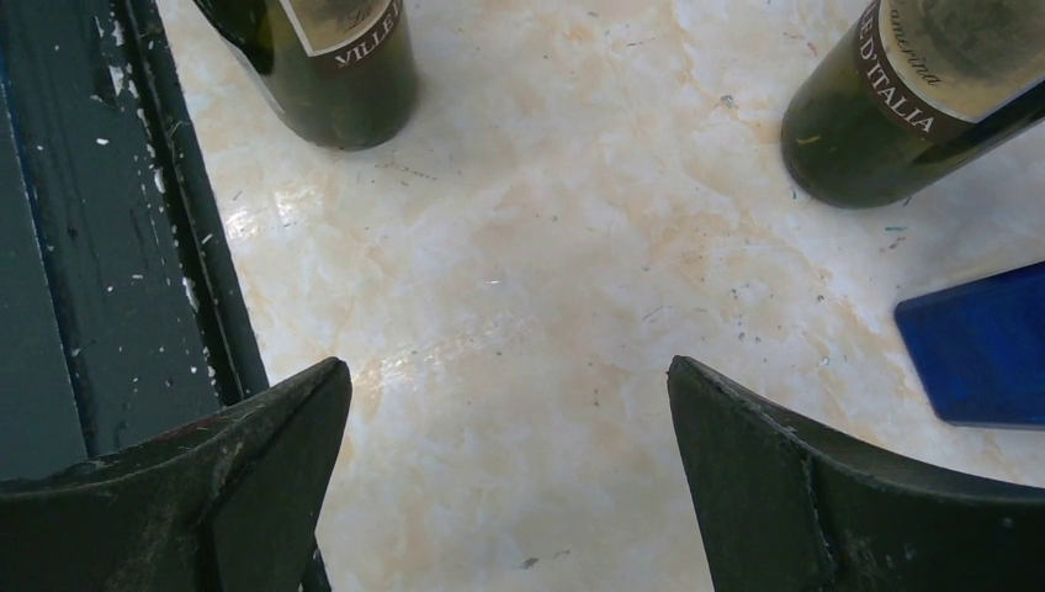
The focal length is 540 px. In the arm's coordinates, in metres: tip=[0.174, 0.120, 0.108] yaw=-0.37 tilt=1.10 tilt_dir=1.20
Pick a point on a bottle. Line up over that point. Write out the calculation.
Bottle: pixel (923, 91)
Spot straight below the gripper: (511, 393)
Gap right in the image ≈ 0.138 m
Gap up in the image ≈ 0.094 m
Image right, in the arm's axes = (cos(yaw), sin(yaw)) = (cos(-0.37), sin(-0.37)) = (0.932, -0.362)
Image up, in the arm's axes = (-sin(yaw), cos(yaw)) = (0.362, 0.932)
Move = gap right · image right + gap up · image up = 0.138 · (0.932, -0.362) + 0.094 · (0.362, 0.932) = (0.163, 0.038) m
New position = tip + move = (0.174, 0.120) + (0.163, 0.038) = (0.337, 0.158) m
Length of the move = √(0.163² + 0.038²) = 0.167 m
Lined up already (within 0.02 m)? 0.167 ≥ 0.02, so no
